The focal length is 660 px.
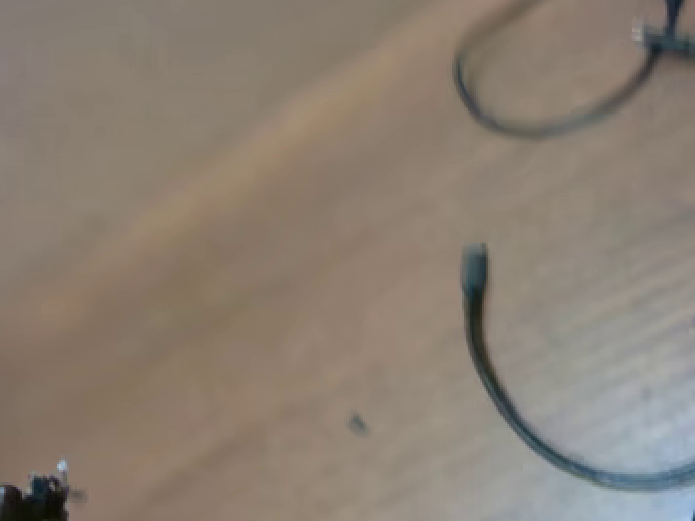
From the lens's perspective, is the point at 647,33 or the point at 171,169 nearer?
the point at 647,33

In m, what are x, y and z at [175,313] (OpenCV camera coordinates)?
(-0.121, 0.038, 0.469)

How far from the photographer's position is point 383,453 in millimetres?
325

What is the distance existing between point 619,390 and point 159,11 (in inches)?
14.98

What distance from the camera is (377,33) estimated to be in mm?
494

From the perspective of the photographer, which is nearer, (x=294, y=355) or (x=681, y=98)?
(x=681, y=98)

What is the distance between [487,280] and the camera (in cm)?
33.8

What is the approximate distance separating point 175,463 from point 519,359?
0.728 ft

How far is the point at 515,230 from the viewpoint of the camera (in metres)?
0.344

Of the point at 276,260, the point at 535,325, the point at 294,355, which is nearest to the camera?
the point at 535,325

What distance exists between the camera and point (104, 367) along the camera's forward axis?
0.484 metres

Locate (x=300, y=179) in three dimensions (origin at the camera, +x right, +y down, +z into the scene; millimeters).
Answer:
(-32, -56, 461)

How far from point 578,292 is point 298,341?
165 millimetres

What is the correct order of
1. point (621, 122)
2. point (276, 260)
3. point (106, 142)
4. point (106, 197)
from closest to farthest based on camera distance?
point (621, 122) → point (276, 260) → point (106, 142) → point (106, 197)

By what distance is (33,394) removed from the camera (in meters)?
0.519

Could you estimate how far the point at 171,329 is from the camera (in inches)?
18.20

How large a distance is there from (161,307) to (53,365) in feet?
0.378

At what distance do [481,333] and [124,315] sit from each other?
0.293 meters

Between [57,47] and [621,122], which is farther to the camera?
[57,47]

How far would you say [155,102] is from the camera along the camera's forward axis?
0.513 meters

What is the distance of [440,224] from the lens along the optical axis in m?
0.374

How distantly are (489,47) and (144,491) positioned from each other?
0.352 meters

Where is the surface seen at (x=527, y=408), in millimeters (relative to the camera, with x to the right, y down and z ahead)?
(82, 67, 295)
